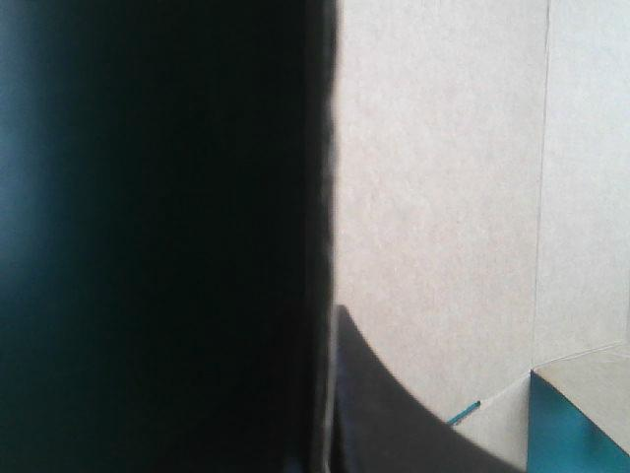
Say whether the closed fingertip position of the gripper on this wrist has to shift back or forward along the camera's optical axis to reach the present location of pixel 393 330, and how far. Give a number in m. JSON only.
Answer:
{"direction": "forward", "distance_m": 0.074}

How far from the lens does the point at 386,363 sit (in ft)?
0.63

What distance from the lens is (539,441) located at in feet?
0.95

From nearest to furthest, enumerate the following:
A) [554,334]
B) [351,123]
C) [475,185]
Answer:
1. [351,123]
2. [475,185]
3. [554,334]

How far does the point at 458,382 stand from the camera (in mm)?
231

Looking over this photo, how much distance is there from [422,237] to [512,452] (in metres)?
0.16

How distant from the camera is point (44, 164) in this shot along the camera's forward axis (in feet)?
0.35

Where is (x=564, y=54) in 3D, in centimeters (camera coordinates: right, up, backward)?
(14.7, 9.2, -28.6)

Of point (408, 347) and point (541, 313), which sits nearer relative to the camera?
point (408, 347)

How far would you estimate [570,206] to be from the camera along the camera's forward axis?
30.9cm

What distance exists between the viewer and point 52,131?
107 mm

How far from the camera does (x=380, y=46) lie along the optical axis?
0.581 ft

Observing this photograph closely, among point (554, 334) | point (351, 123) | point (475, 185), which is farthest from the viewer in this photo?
point (554, 334)

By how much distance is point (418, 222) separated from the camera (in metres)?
0.20

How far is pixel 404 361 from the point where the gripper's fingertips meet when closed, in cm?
9.3

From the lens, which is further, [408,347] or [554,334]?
[554,334]

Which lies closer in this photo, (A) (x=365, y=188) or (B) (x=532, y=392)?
(A) (x=365, y=188)

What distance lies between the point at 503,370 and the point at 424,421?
0.716 ft

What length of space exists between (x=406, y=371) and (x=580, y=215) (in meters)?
0.19

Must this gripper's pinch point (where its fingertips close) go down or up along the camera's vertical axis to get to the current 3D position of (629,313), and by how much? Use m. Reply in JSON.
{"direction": "down", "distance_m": 0.048}

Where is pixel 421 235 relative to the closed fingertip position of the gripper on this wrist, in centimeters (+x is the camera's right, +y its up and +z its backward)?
(4.5, 2.2, -8.3)

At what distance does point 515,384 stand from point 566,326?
7.1cm

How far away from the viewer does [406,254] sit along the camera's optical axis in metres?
0.20

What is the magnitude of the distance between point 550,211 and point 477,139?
94mm

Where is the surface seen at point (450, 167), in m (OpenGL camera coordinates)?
(0.061, 0.020, -0.214)

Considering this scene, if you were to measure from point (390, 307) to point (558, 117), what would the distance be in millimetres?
175

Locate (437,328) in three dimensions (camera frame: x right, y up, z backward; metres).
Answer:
(0.056, -0.051, -0.216)
